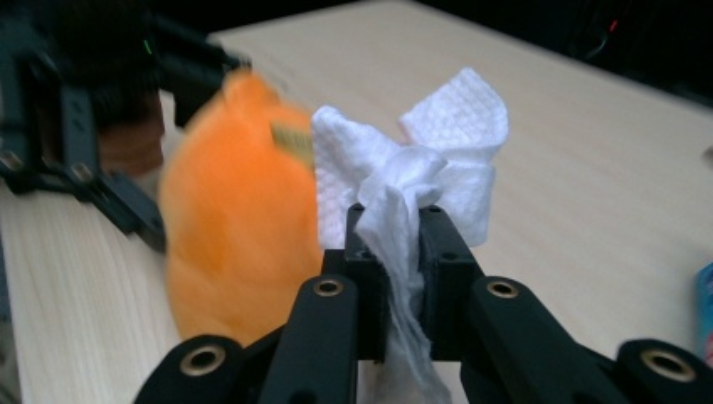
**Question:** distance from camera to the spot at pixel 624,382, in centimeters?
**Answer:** 5.2 centimeters

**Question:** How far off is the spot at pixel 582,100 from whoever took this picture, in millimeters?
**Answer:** 404 millimeters

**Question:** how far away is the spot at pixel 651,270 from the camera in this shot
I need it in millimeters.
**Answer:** 236 millimeters

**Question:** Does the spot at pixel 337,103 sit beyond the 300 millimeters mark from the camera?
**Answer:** Yes

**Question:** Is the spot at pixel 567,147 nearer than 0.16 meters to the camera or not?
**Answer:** No

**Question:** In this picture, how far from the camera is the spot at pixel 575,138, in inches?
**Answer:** 13.6 inches

